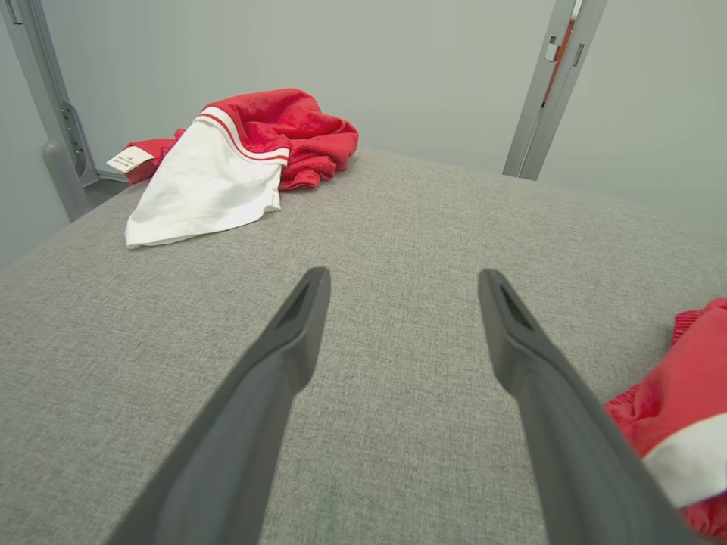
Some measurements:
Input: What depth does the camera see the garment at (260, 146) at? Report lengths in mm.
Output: 325 millimeters.
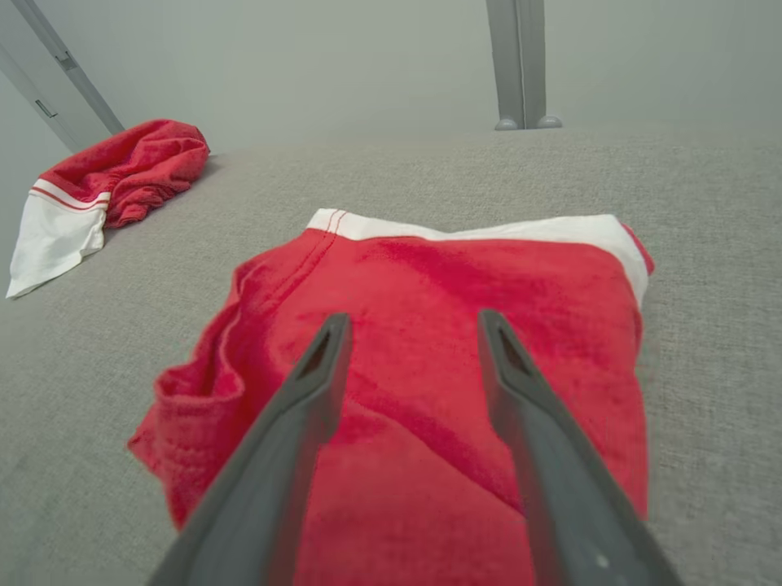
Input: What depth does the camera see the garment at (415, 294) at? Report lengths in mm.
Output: 163 millimeters.
